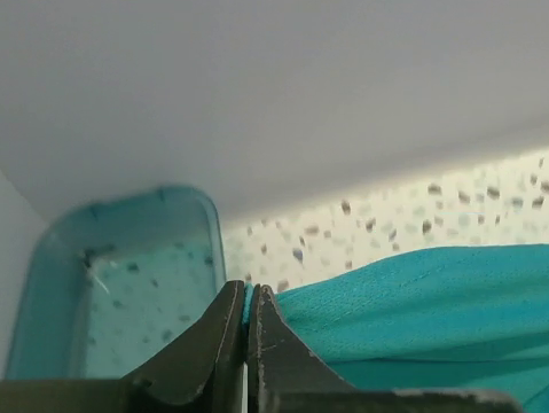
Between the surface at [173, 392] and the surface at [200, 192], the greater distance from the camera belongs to the surface at [200, 192].
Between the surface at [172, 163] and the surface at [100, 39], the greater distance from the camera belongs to the surface at [172, 163].
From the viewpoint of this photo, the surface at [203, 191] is 641 millimeters away.
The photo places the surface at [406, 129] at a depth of 624 millimeters.
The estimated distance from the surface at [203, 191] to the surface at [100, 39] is 247 millimeters.
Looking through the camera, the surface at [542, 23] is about 543 millimeters away.
